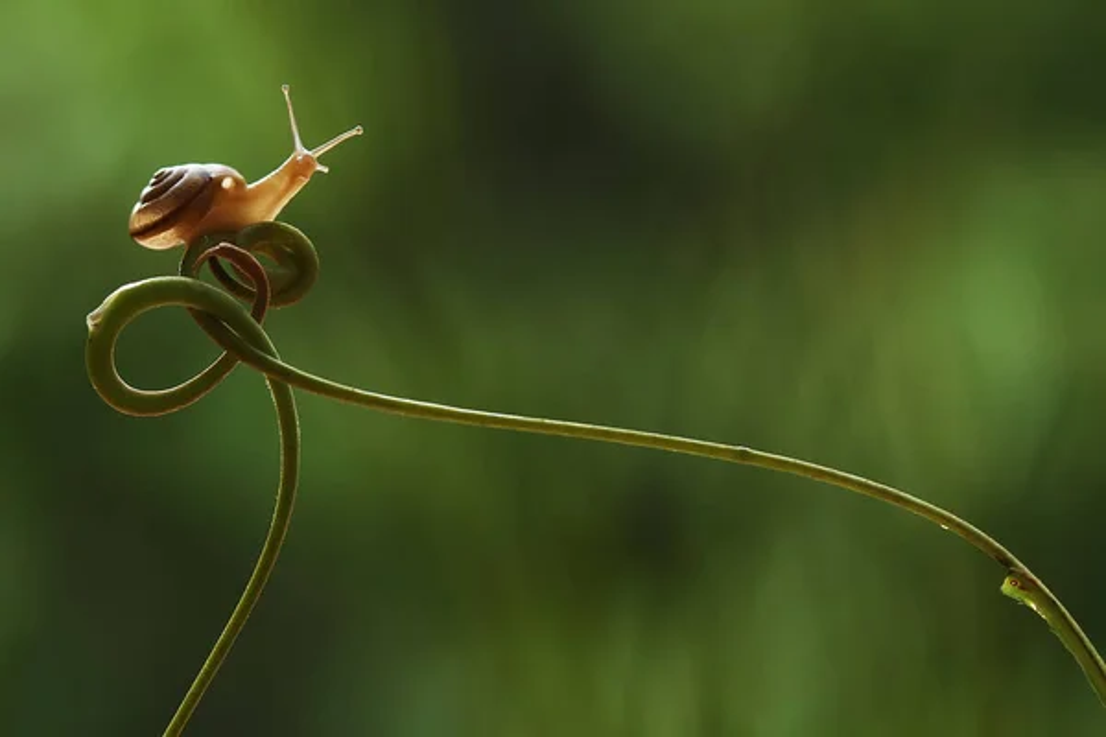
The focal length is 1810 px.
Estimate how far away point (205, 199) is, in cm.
17.7
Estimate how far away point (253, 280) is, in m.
0.174
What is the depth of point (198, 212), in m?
0.177
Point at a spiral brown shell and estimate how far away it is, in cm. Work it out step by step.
Pixel: (172, 205)
Edge pixels: (139, 242), (209, 166)
Apparent size = √((209 − 139)² + (242 − 166)²) = 103 px
Actual size ≈ 1.0 cm
Depth = focal length × actual size / apparent size = 1810 × 1.0 / 103 = 17.6 cm
